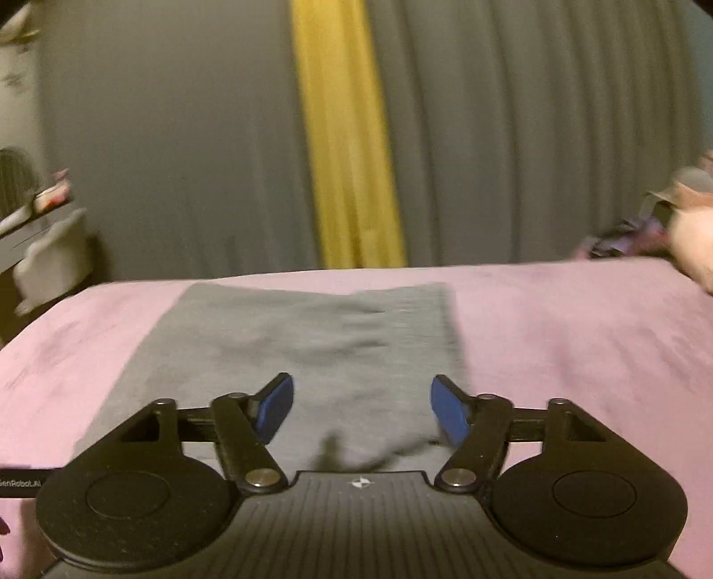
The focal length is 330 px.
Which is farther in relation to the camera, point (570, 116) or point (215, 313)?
point (570, 116)

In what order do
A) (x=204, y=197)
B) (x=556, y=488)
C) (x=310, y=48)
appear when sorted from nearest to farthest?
(x=556, y=488), (x=310, y=48), (x=204, y=197)

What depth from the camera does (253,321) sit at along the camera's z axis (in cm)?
29.5

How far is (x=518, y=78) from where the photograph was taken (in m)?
0.798

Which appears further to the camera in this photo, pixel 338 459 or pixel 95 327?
pixel 95 327

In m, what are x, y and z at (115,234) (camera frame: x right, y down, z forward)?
(-1.088, -0.315, 1.130)

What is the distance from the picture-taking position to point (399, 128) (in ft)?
2.960

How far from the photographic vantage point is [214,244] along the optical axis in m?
1.103

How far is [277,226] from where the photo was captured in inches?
41.34

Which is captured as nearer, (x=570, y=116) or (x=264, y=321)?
(x=264, y=321)

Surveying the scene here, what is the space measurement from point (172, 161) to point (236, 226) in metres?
0.364

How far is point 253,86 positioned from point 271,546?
1130mm

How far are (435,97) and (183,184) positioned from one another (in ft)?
2.969

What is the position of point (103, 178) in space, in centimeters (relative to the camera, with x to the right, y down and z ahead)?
(-111.3, -54.6, 101.3)

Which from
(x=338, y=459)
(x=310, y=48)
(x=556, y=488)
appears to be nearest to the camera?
(x=556, y=488)

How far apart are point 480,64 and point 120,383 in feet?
3.776

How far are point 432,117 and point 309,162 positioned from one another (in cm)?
40.5

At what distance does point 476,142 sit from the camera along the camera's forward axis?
2.999 ft

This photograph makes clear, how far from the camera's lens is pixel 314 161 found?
3.045ft

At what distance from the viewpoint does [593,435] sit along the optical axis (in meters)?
0.069

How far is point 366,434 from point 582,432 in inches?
5.54

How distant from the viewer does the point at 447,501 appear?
0.051 metres

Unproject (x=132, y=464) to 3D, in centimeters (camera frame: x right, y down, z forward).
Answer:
(-4.8, 3.3, 5.1)
